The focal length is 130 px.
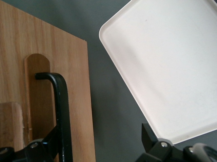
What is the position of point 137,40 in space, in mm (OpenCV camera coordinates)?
(77, -114, 364)

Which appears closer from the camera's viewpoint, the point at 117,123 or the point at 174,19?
the point at 174,19

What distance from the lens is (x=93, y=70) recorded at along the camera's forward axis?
1.399ft

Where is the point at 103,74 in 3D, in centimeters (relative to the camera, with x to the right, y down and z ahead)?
(-2.2, -2.1, 41.2)

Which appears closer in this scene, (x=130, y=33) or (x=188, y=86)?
(x=188, y=86)

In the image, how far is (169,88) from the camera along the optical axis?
334mm

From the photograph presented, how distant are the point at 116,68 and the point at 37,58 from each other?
26.7 cm

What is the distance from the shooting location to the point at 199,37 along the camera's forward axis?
0.998ft

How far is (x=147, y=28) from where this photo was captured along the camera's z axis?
35.2 cm

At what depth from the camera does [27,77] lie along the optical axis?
135mm

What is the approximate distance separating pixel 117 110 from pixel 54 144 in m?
0.294

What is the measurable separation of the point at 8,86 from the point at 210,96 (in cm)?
37.4

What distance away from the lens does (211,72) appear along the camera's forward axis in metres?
0.297

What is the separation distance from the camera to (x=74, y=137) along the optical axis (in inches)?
7.16

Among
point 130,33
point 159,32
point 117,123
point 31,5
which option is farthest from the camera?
point 31,5

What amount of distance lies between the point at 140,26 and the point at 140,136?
311 mm

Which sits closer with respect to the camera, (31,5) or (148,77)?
(148,77)

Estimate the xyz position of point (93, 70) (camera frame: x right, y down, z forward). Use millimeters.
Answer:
(-53, -35, 426)

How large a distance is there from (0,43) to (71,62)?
92 mm

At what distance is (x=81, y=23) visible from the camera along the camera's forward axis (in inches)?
17.24

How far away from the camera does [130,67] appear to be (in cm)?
37.5

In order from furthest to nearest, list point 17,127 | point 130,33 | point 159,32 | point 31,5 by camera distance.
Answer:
point 31,5 → point 130,33 → point 159,32 → point 17,127

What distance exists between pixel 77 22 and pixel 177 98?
390 mm
